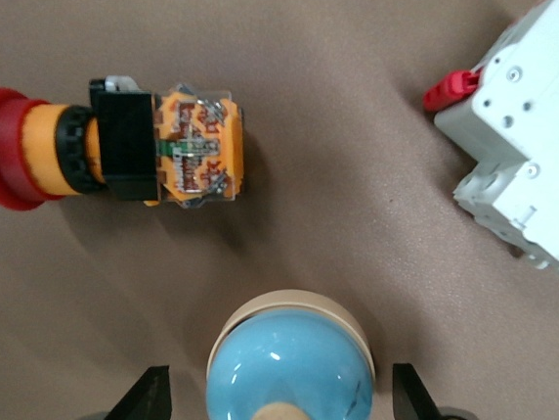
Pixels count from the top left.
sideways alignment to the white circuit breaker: Right: 73 mm.
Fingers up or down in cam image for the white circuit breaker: Up.
